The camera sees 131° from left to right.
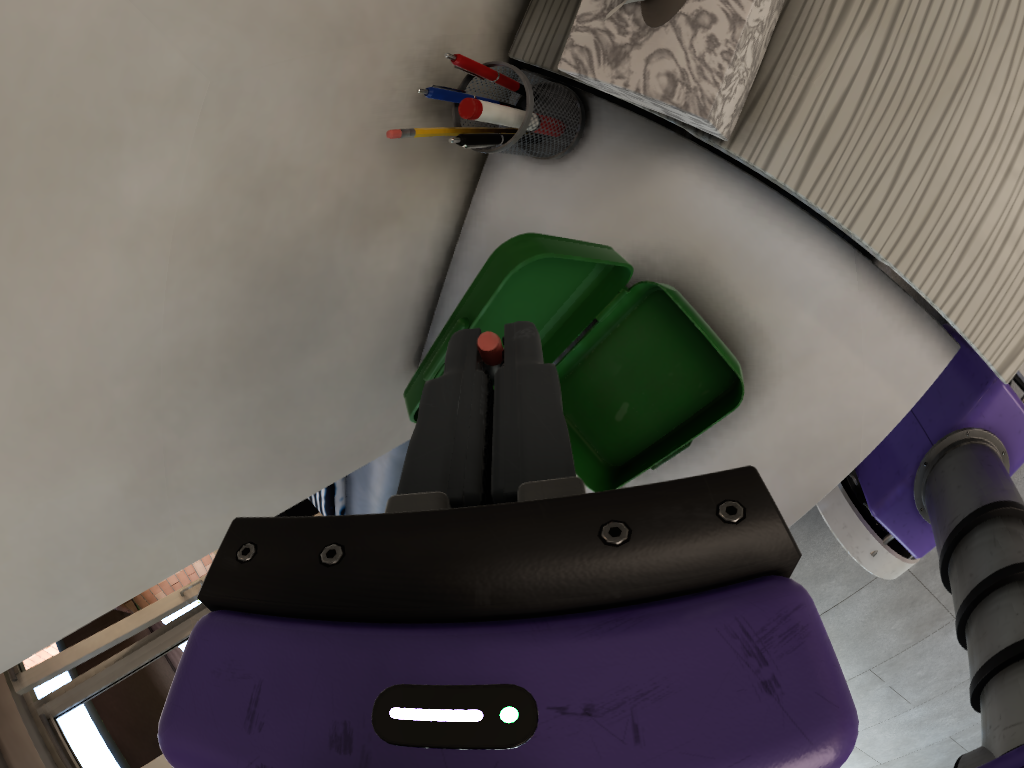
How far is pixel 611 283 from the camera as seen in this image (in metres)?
0.371

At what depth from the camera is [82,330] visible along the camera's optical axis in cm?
21.4

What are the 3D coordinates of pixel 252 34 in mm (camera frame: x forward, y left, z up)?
(190, 167, 224)

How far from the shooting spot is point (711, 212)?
33.8 centimetres

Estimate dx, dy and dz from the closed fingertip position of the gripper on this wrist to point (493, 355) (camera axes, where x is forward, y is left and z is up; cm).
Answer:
(-2.5, 0.1, 0.0)

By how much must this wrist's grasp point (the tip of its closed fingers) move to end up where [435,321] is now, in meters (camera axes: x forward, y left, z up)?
(0.429, 0.097, 0.075)

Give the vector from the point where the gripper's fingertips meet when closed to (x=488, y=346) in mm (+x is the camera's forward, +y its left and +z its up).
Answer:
(-27, 2, 3)

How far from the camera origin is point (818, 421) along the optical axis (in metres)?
0.337

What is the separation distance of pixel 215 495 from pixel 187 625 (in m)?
1.854

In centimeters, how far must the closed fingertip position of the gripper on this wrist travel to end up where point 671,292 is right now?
25.2

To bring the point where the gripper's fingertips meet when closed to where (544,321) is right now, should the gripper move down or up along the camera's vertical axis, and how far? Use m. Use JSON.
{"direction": "up", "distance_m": 0.050}

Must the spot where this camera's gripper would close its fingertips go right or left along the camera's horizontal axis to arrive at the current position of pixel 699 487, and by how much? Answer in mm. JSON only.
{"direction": "right", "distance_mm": 33}

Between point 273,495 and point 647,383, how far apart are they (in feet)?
1.654

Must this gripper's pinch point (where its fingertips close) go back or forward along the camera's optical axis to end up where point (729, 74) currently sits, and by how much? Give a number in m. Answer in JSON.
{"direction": "forward", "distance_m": 0.050}

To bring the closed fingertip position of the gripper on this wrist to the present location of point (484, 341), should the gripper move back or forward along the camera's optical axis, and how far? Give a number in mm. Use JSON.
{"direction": "back", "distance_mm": 26}

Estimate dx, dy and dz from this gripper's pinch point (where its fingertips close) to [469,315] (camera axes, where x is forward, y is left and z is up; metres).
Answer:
(0.149, 0.025, 0.039)

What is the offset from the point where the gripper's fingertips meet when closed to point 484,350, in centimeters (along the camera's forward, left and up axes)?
(-2.7, 0.3, 0.2)

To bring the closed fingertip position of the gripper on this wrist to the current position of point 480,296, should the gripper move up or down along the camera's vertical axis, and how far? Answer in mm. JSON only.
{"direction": "up", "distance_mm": 50}

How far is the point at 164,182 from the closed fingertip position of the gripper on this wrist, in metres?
0.266
